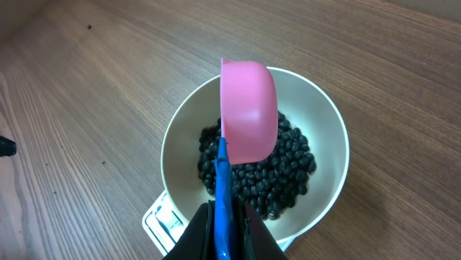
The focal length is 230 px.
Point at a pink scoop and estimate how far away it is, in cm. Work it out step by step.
Position in the image: (248, 94)
Edge pixels: (220, 111), (277, 111)
Apparent span = 277 - 220 = 57 px
Real span: about 3.5 cm
Distance from the camera = focal length * real span / apparent span = 230 * 3.5 / 57 = 14.1 cm
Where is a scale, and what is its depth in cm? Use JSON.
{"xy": [163, 226], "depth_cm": 28.6}
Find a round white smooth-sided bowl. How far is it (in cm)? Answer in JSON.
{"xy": [307, 107], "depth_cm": 23.7}
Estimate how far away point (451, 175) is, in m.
0.24
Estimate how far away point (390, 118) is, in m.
0.28
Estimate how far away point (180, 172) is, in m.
0.24
